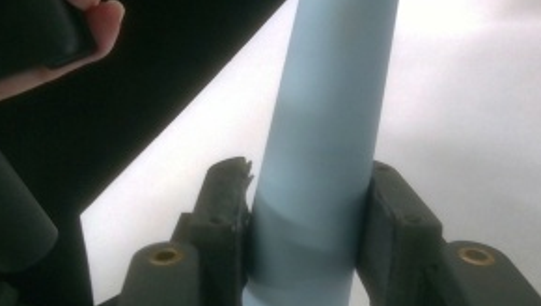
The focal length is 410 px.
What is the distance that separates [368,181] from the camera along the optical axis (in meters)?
0.086

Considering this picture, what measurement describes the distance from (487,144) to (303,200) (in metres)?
0.123

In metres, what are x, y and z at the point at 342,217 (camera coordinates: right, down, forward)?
(0.014, 0.013, 0.082)

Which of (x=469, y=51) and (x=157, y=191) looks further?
(x=157, y=191)

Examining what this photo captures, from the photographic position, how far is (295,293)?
0.267 ft

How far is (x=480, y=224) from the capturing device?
148 mm

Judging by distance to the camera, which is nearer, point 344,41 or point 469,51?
point 344,41

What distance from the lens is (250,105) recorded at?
0.346 metres

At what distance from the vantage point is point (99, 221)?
1.290 ft

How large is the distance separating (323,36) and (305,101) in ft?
0.048

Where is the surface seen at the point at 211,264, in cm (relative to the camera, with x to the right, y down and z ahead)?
(-1.0, 2.0, 7.2)

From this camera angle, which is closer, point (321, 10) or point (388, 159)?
point (321, 10)

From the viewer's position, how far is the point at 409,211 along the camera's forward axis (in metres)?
0.072

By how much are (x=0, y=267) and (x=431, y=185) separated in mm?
168

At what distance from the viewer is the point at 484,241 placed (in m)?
0.143

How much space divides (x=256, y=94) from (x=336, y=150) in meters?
0.277

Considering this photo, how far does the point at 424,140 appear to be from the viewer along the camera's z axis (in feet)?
0.636

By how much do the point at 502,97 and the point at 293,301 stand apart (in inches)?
5.90

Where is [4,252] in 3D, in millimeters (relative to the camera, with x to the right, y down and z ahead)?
(-89, 34, 133)

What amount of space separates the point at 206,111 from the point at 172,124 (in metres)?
0.062

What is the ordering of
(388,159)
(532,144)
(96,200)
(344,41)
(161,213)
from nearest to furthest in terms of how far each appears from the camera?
(344,41) → (532,144) → (388,159) → (161,213) → (96,200)

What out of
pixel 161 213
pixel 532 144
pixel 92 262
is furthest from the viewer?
pixel 92 262

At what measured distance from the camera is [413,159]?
190 mm
